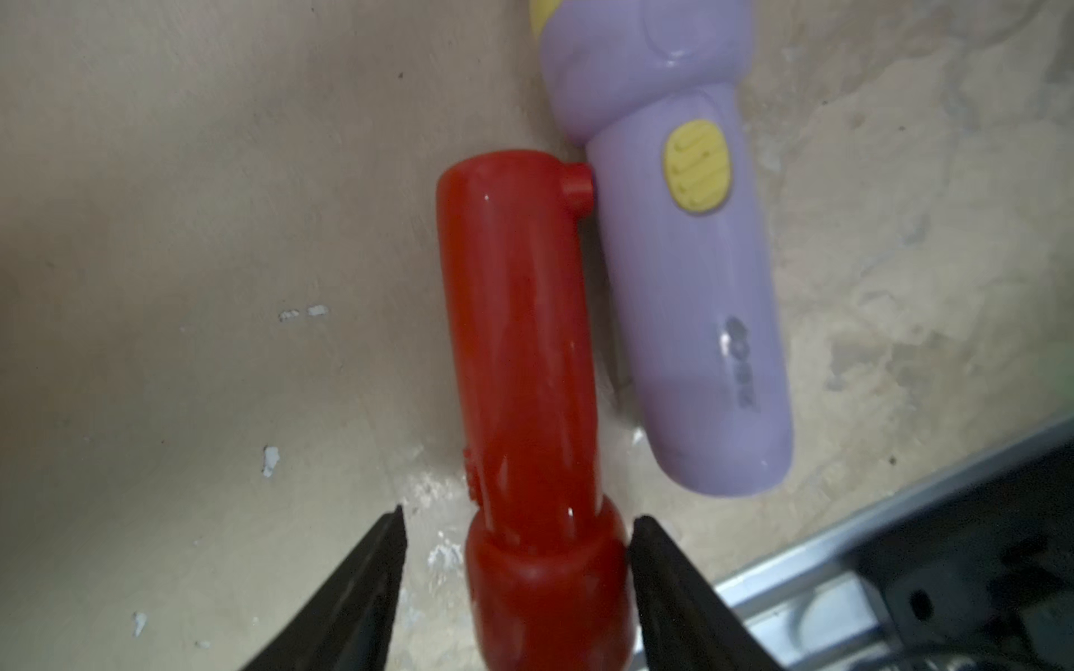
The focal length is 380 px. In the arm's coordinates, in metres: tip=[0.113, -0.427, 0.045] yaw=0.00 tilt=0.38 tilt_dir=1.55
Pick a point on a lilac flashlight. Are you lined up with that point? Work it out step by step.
Lilac flashlight: pixel (686, 291)
Where the gripper would land: (521, 539)
Gap right in the picture ≈ 0.037 m
Gap up in the picture ≈ 0.059 m
Picture right, in the arm's axes = (cos(yaw), sin(yaw)) = (cos(0.00), sin(0.00)) = (1.000, 0.000)
Picture up, in the arm's axes = (-sin(yaw), cos(yaw)) = (0.000, 1.000)
Move = gap right × picture right + gap up × picture up = 0.037 × (1.000, 0.000) + 0.059 × (0.000, 1.000) = (0.037, 0.059) m
New position = tip + move = (0.113, -0.427) + (0.037, 0.059) = (0.150, -0.368) m
Length of the move = √(0.037² + 0.059²) = 0.070 m
Lined up (within 0.02 m)? 0.070 ≥ 0.02, so no
